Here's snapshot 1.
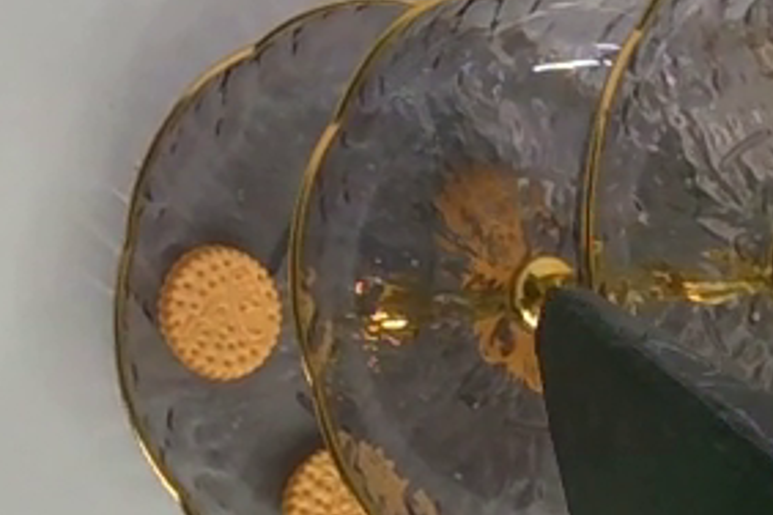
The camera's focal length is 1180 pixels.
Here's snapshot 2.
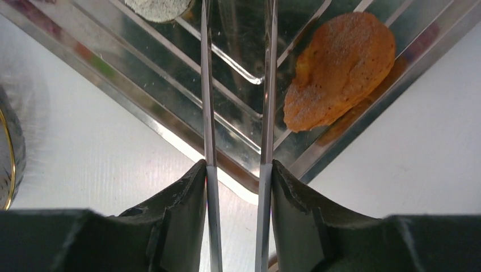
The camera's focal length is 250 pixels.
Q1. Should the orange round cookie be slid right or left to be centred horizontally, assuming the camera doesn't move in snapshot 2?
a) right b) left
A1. b) left

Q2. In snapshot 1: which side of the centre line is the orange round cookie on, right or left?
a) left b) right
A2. a) left

